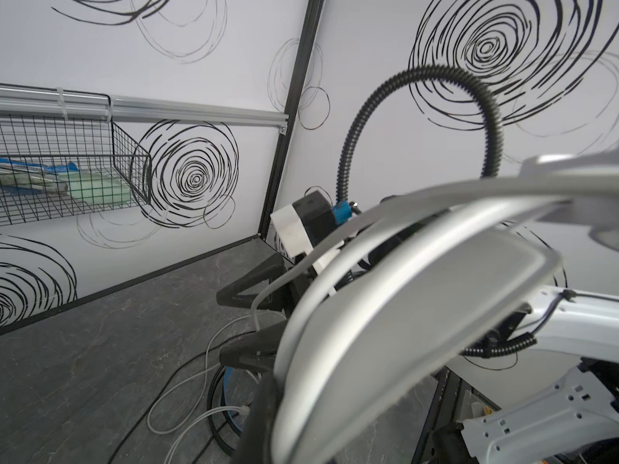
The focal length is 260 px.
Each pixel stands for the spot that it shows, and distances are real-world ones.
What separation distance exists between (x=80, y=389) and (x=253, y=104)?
72.7 centimetres

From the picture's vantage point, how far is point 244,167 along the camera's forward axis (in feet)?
2.71

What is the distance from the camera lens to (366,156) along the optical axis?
2.477 feet

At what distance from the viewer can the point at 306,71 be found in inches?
31.70

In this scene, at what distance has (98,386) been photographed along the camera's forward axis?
0.44m

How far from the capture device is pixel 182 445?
417 mm

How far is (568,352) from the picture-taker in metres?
0.29

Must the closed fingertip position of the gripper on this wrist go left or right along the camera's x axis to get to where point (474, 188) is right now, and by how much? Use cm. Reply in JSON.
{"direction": "right", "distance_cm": 5.0}

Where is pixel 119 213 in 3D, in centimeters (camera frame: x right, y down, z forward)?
(-46.0, -4.1, 58.0)

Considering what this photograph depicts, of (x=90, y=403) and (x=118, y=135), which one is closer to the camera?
(x=90, y=403)

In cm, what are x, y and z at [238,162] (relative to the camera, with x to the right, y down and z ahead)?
(-22.7, -20.3, 79.3)

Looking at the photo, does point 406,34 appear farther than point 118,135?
Yes

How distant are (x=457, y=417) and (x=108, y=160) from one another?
3.058 ft

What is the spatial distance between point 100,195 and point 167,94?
287 millimetres

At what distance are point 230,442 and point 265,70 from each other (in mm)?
813

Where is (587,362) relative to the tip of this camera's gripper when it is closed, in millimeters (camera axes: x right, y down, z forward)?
(361, 102, 272)

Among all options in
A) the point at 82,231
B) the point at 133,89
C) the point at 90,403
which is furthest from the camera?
the point at 82,231

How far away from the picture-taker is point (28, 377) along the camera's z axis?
0.41m

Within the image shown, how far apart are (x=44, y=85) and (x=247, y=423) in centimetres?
58.4

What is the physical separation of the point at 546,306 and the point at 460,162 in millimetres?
441

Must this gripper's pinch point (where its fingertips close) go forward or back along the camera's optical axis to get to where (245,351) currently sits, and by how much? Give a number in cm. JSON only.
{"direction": "forward", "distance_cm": 11.4}

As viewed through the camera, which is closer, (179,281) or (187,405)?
(187,405)

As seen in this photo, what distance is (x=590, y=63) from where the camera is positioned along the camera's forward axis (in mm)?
504

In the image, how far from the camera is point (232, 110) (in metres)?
0.68

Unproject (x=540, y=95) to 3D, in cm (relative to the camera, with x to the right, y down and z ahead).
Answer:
(43.3, -24.2, 54.4)

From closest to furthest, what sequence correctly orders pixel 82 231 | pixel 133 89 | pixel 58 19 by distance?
pixel 58 19 → pixel 133 89 → pixel 82 231

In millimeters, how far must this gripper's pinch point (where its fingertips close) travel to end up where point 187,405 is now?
504
